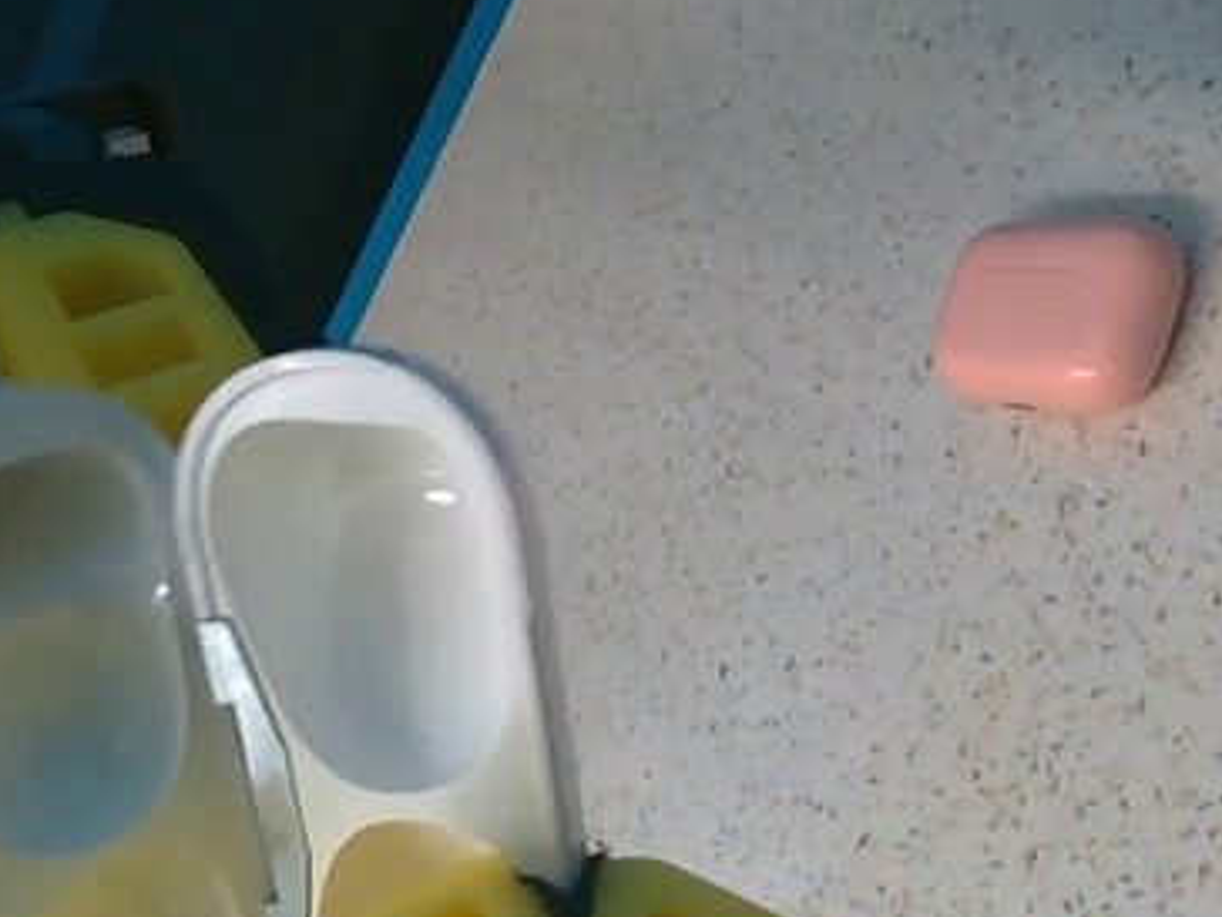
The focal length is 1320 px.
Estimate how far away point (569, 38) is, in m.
0.601
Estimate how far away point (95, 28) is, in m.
0.670
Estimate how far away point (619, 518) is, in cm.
44.2
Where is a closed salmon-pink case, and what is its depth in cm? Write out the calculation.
Pixel: (1062, 314)
Edge pixels: (949, 289), (1177, 329)
Span in the image = sqrt((1177 - 949)**2 + (329 - 289)**2) = 231 px
Real span ~ 5.5 cm
Distance = focal length * real span / span in the image = 1320 * 5.5 / 231 = 31.4 cm
